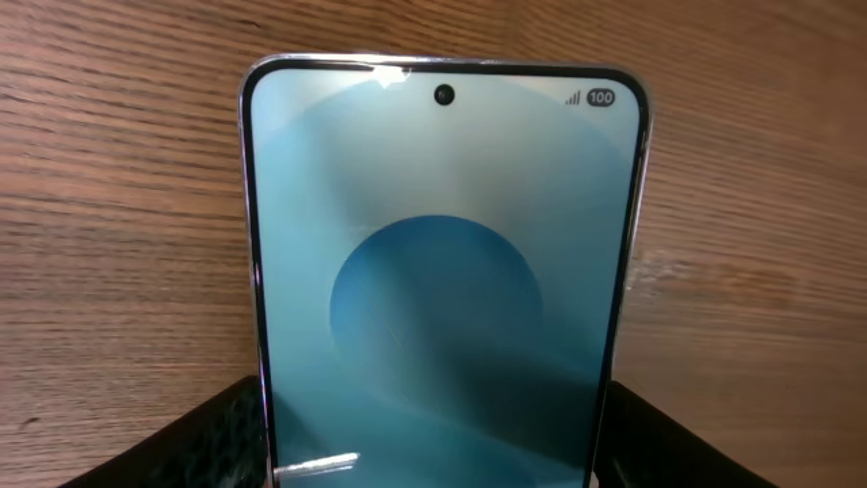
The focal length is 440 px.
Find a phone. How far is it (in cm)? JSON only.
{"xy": [443, 171], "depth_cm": 7.7}
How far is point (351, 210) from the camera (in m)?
0.08
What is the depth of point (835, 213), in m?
0.18
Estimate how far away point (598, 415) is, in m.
0.09
